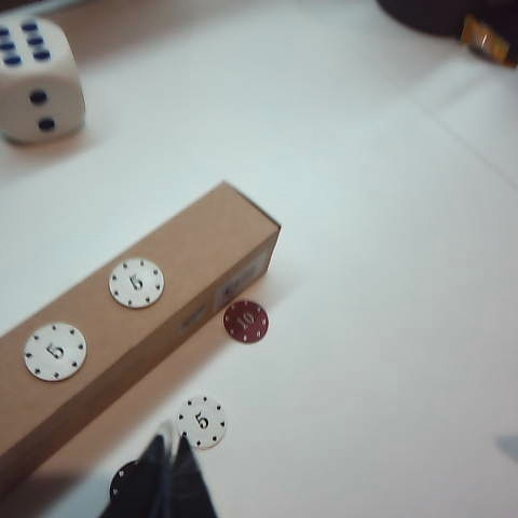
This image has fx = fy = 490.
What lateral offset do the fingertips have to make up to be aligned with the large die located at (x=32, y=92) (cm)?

15.8cm left

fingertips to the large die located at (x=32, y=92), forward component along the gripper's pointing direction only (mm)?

391mm

